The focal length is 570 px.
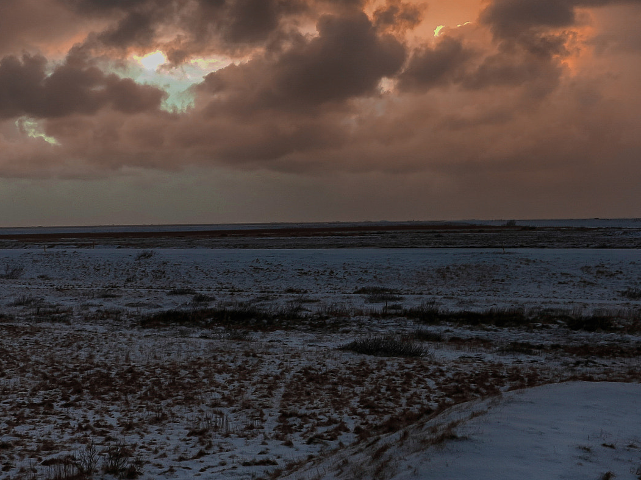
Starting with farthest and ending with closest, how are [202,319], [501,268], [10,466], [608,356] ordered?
[501,268]
[202,319]
[608,356]
[10,466]

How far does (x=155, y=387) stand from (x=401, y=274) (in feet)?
86.5

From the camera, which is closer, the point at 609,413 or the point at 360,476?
the point at 360,476

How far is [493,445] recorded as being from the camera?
6.26 meters

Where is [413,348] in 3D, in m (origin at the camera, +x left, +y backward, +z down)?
(-2.82, -17.32, 3.33)

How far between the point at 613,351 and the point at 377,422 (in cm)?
999

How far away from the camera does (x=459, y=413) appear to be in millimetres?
8094

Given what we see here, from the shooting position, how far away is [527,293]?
3048cm

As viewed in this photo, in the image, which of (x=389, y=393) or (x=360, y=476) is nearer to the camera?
(x=360, y=476)

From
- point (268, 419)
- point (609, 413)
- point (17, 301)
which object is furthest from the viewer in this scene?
point (17, 301)

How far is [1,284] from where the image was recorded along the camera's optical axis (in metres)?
38.6

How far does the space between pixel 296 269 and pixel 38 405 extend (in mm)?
28797

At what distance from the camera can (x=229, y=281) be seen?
37791 millimetres

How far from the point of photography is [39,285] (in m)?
37.7

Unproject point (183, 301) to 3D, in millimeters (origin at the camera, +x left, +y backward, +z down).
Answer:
(6986, -29503, 3192)

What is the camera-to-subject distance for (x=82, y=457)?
9.45m

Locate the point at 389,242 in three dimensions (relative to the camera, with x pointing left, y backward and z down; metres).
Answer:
(-8.20, -67.70, 0.47)

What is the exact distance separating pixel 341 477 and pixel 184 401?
7138mm

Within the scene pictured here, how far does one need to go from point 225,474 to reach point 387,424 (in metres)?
3.31

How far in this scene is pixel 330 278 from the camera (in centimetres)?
3745

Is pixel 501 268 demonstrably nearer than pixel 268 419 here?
No

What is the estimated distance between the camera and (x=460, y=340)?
19.4m

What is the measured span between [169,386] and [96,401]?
1.80 metres
